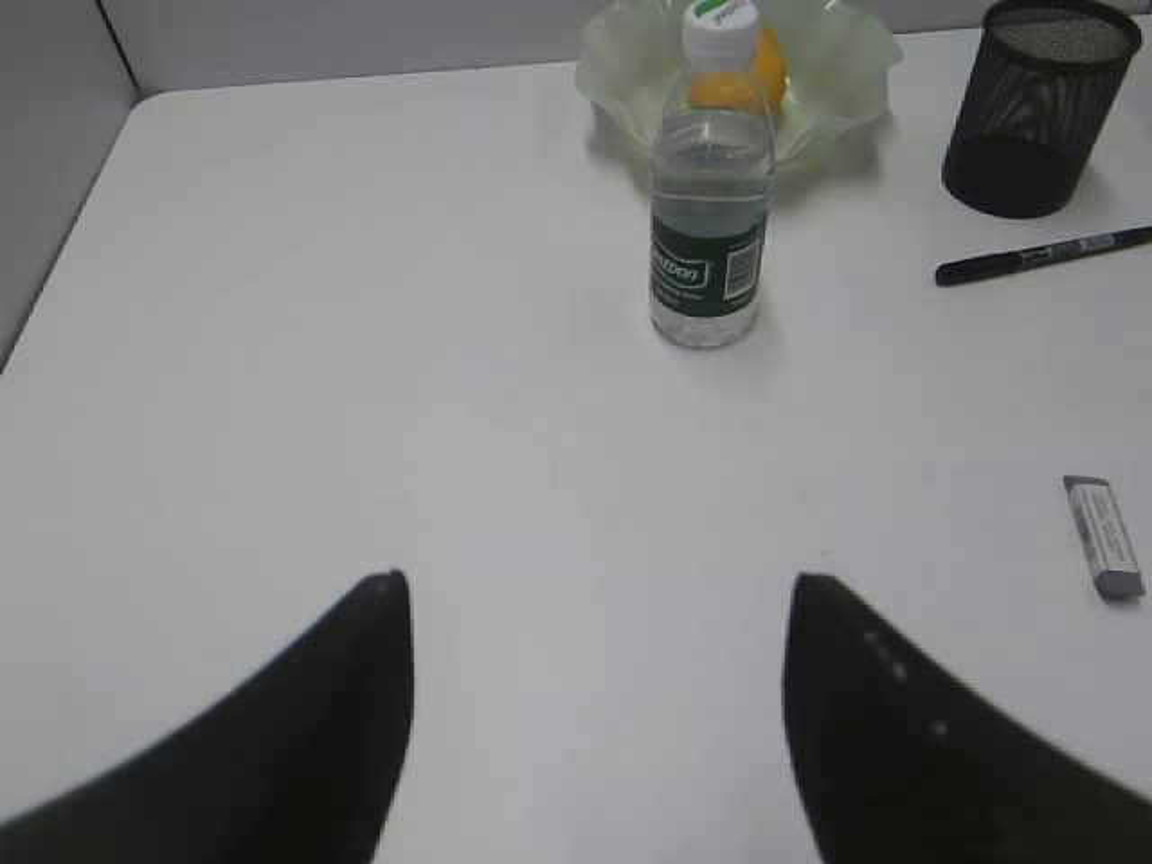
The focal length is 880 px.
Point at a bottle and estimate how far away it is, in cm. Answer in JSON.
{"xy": [713, 152], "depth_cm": 39.6}
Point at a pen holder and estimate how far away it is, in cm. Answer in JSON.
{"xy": [1053, 58], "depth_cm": 51.4}
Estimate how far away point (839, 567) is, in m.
0.385
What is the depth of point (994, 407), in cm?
44.1
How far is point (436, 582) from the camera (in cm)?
38.8
